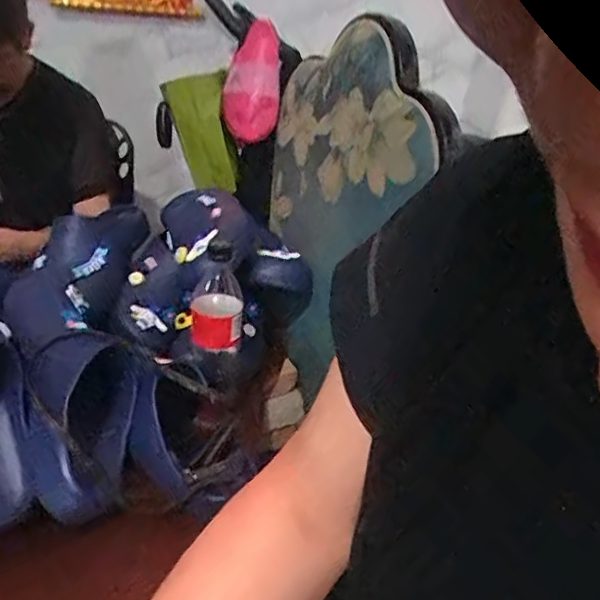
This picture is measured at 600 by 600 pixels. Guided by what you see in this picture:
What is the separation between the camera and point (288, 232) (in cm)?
101.6

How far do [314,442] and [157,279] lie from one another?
0.586m

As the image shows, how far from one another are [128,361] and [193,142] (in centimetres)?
82.4

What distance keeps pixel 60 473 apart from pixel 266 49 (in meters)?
1.028

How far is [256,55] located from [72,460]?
99.4 cm

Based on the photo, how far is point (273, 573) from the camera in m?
0.388

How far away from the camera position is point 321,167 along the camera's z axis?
2.912 ft

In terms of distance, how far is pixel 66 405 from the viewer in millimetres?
631

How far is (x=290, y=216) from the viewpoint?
100.8 centimetres

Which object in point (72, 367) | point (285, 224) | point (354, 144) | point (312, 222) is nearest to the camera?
point (72, 367)

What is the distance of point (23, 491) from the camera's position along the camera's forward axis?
24.02 inches

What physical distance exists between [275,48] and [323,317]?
2.277 feet

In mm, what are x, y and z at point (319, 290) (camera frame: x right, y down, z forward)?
(31, -15, 974)

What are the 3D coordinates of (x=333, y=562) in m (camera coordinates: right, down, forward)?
(0.022, 0.173, 0.398)

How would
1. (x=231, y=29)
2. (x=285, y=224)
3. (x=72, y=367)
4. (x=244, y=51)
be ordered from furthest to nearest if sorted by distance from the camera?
(x=231, y=29) > (x=244, y=51) > (x=285, y=224) > (x=72, y=367)

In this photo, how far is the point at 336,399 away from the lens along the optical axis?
1.280 feet

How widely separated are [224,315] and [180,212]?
26.5cm

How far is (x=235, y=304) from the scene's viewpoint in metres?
0.753

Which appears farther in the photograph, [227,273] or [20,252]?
[20,252]

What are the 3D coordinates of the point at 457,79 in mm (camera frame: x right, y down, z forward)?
(433, -606, 1662)

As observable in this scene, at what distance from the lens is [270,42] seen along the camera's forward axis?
1.348m

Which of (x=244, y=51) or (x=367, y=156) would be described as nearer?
(x=367, y=156)

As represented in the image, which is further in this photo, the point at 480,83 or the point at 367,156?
the point at 480,83
